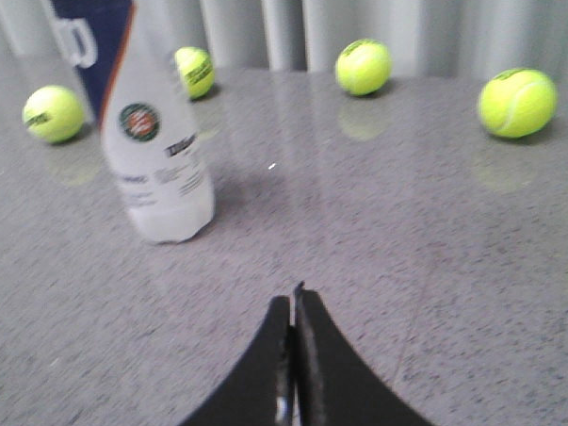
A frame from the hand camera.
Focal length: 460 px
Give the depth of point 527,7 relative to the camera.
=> ~50.2 centimeters
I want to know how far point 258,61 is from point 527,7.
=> ~38.4 centimeters
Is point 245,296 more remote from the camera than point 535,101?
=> no
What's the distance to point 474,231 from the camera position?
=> ~34.4 centimeters
